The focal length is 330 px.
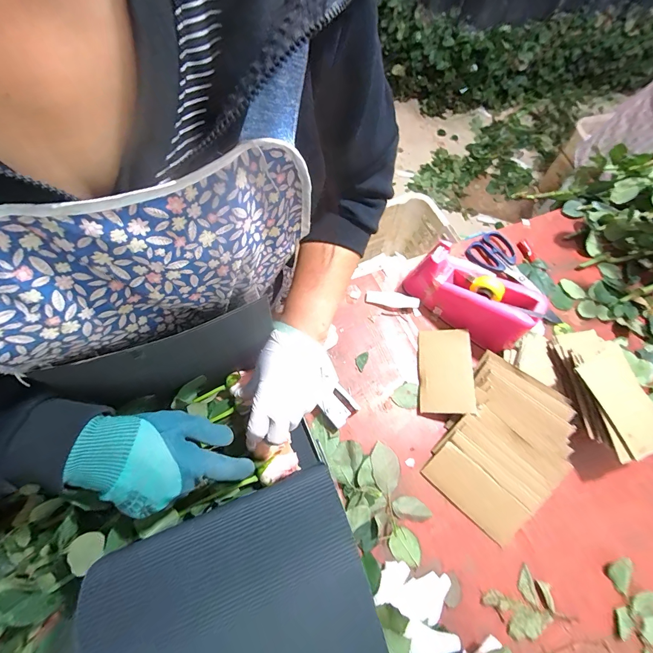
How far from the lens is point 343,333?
0.566 meters

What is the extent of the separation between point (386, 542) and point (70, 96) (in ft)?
1.738

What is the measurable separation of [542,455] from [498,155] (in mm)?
1884

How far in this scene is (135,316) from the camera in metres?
0.287

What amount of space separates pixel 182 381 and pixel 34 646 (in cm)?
32.8

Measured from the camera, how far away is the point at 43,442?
280mm

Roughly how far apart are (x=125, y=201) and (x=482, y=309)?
0.480 meters

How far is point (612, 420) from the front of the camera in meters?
0.460

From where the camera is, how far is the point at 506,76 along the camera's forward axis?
1789 millimetres

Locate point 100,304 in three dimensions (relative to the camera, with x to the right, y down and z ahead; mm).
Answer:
(-168, -16, 247)

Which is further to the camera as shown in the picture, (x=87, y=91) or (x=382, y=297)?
(x=382, y=297)

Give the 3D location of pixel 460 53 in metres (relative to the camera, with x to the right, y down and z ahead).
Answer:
(0.663, -1.351, 1.642)

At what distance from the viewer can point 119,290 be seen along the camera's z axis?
250 mm

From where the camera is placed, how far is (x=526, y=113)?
1.973 m

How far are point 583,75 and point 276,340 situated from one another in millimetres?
2552

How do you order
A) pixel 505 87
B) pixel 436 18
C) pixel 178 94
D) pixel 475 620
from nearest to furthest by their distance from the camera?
1. pixel 178 94
2. pixel 475 620
3. pixel 436 18
4. pixel 505 87

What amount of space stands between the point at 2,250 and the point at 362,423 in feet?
1.453

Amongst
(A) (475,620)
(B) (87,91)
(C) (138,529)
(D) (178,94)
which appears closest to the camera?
(B) (87,91)

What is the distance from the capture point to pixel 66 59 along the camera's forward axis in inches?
5.90

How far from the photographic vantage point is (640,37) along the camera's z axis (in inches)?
65.73

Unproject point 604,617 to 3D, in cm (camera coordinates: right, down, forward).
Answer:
(35.7, 37.4, 42.6)
